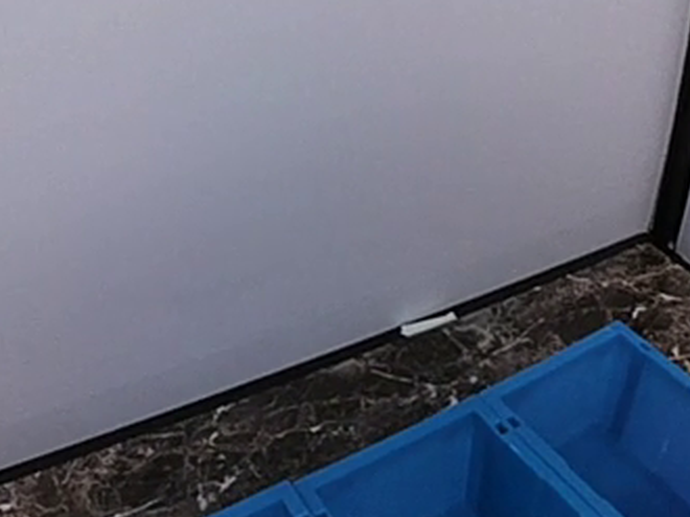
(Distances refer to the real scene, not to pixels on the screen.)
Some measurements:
Query: What is the direct line distance between the point at (638, 191) and the point at (21, 515)?
Result: 31 inches
Query: What is the direct line distance between the point at (423, 160) and the point at (337, 256)?
Result: 5 inches
Query: What is the direct line distance between the point at (103, 474) and the point at (130, 396)?
Result: 3 inches
Query: I want to know how far the point at (337, 256) is from the camera.
Result: 27 inches
Query: For this image, determine the depth of the point at (130, 396).
Result: 26 inches
